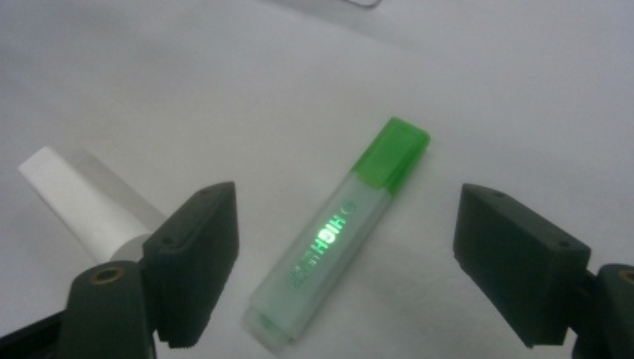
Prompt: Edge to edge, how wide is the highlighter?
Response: 24 millimeters

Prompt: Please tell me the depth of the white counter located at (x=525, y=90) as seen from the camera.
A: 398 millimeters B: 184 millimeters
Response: B

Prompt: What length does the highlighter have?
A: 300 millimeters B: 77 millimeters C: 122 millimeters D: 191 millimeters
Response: C

